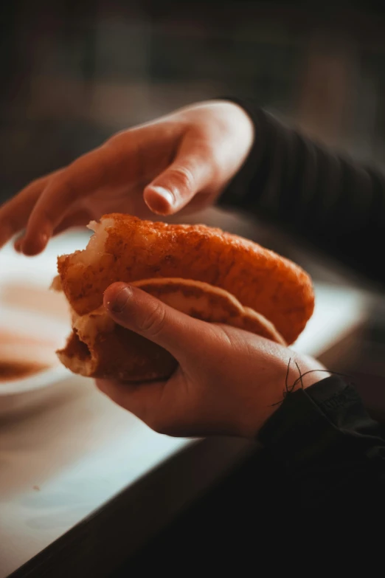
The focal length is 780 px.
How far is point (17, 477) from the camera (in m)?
0.408
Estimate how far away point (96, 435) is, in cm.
45.5
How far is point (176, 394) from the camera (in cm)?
40.4
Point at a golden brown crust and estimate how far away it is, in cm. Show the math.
Location: (192, 263)
Edge pixels: (62, 256), (312, 289)
Size in pixels = sqrt((312 - 62)**2 + (289 - 256)**2) = 252 px
True size ~ 12.5 cm
Depth = focal length * true size / size in pixels = 780 * 12.5 / 252 = 38.7 cm
